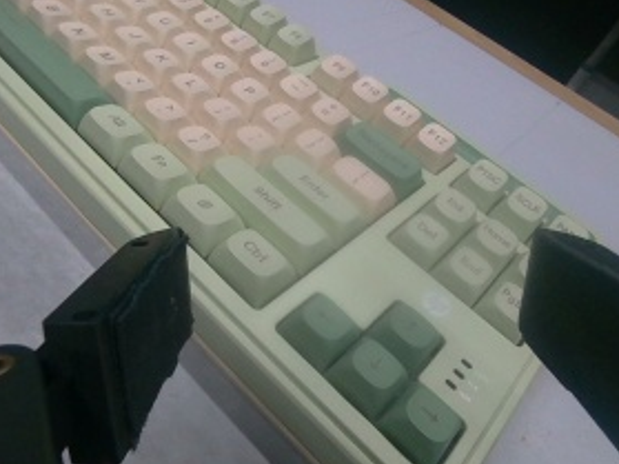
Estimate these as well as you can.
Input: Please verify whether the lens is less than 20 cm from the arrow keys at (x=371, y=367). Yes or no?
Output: Yes
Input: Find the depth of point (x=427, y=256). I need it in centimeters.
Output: Approx. 16.8 cm
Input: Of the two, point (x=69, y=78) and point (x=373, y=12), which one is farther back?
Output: Point (x=373, y=12)
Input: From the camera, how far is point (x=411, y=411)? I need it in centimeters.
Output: Approx. 12.5 cm
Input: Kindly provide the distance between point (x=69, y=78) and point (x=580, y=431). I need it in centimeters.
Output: Approx. 22.6 cm
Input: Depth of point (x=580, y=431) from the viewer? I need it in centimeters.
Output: Approx. 17.2 cm
